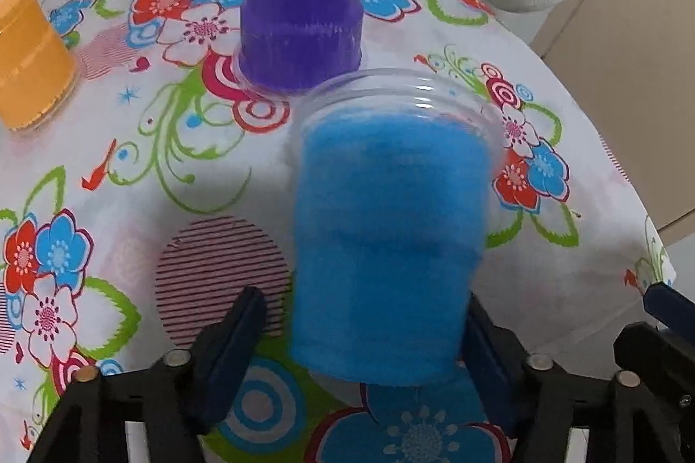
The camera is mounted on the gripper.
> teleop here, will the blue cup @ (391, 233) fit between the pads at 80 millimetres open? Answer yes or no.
Yes
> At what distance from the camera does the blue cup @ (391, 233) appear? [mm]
Estimated at 87 millimetres.
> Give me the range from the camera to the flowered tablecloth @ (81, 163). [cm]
Somewhere near 13.2 centimetres.
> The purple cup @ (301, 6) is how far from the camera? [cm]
Its depth is about 12.1 centimetres.
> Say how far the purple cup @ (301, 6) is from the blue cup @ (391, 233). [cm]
I get 10.2 centimetres.
